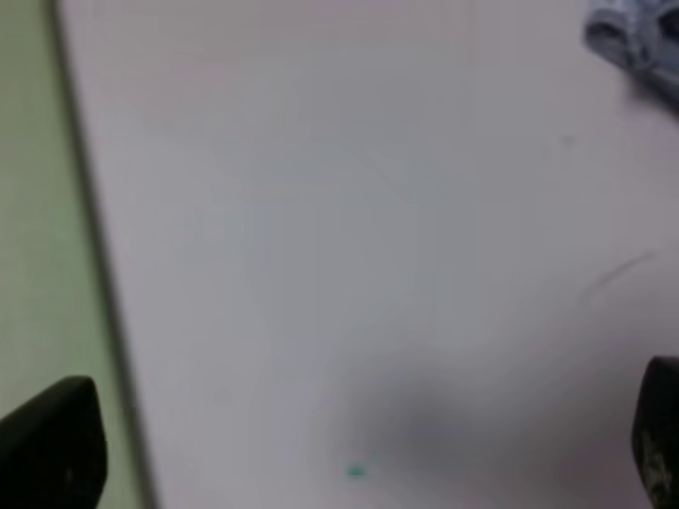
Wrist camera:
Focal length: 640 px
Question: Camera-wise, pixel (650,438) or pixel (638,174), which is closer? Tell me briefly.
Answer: Looks like pixel (650,438).

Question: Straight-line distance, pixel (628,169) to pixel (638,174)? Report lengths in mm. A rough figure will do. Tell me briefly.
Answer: roughly 6 mm

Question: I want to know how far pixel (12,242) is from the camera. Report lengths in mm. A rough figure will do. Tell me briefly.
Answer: The camera is 302 mm from pixel (12,242).

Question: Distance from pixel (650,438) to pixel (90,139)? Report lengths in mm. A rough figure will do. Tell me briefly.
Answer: My estimate is 291 mm.

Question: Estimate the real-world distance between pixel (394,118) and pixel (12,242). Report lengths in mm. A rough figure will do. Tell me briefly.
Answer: roughly 196 mm

